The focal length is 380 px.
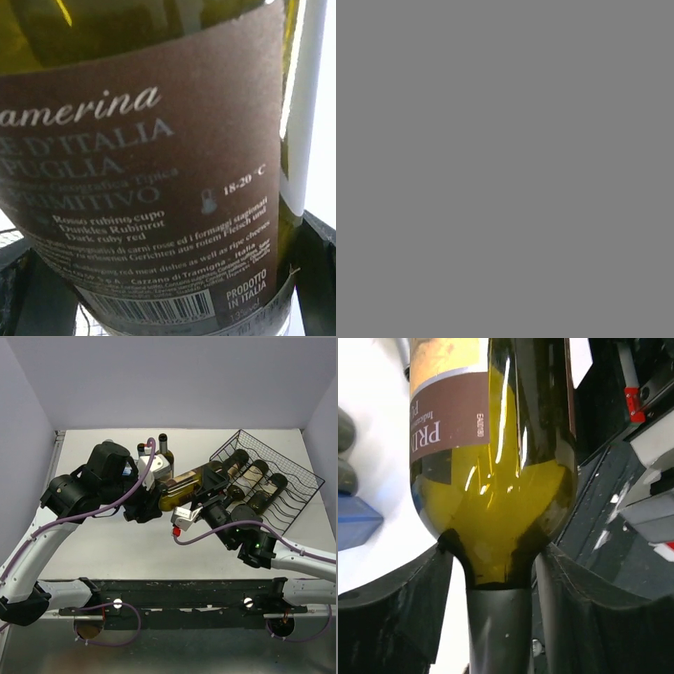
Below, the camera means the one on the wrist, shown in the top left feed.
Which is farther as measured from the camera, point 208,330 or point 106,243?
point 208,330

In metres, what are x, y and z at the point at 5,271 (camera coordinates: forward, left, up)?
(0.087, 0.036, -0.023)

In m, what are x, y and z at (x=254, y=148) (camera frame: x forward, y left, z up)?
(0.060, -0.014, 0.003)

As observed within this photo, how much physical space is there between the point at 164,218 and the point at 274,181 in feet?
0.07

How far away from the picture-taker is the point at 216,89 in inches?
1.96

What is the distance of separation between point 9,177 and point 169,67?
0.108 ft

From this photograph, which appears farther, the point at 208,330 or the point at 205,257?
the point at 208,330

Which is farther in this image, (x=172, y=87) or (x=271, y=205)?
(x=271, y=205)

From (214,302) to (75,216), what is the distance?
0.04 m

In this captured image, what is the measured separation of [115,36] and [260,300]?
0.08m

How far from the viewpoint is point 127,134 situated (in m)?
0.05

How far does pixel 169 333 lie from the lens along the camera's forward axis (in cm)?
9.3

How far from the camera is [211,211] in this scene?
6.4cm

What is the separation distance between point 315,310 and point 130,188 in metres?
0.07

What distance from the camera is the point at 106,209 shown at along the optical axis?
6.2 cm

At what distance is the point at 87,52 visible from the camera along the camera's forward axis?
0.150 ft

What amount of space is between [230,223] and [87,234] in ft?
0.08

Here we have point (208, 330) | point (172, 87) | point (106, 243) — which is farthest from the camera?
point (208, 330)

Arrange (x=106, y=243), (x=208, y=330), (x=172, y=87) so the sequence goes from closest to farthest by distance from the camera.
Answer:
(x=172, y=87)
(x=106, y=243)
(x=208, y=330)

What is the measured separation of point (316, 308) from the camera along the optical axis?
0.10m

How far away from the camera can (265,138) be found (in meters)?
0.06

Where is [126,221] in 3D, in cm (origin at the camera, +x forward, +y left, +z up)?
(6.4, 0.7, -0.9)

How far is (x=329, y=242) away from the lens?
9.4cm
